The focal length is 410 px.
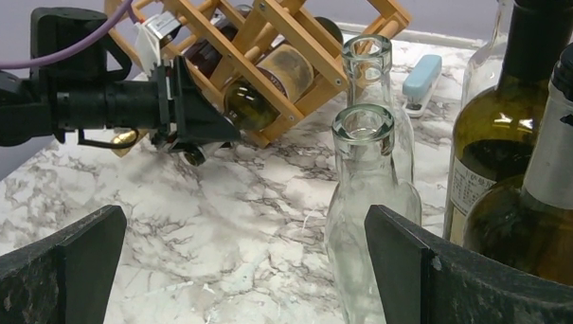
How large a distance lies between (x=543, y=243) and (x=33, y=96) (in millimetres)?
427

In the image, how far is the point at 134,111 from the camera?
0.44 m

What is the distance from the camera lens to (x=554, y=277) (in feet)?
0.64

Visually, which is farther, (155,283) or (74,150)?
(74,150)

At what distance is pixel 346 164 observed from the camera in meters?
0.21

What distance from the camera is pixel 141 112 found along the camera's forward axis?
44.4cm

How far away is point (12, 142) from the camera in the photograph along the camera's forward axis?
38.5cm

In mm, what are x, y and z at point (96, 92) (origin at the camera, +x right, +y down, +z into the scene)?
(-200, -73, 419)

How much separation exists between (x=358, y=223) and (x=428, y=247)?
0.429 ft

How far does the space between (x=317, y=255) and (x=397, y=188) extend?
0.801 ft

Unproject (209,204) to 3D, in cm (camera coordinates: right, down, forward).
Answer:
(-10.2, 5.6, 54.1)

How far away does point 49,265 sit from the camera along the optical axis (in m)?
0.09

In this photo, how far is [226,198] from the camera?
54.2 centimetres

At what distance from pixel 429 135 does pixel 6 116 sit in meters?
0.48

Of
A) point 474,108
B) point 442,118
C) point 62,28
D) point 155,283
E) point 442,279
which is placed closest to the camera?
point 442,279

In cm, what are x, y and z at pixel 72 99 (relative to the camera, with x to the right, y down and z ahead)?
(-22.0, -6.4, 40.7)

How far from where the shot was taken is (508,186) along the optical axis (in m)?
0.22

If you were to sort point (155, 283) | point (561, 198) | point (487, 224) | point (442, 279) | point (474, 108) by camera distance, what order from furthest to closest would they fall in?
point (155, 283), point (474, 108), point (487, 224), point (561, 198), point (442, 279)

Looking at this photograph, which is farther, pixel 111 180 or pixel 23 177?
pixel 23 177

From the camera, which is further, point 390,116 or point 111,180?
point 111,180

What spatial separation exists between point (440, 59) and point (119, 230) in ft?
1.85

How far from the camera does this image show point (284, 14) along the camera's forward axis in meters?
0.39

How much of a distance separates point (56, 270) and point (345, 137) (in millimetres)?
139
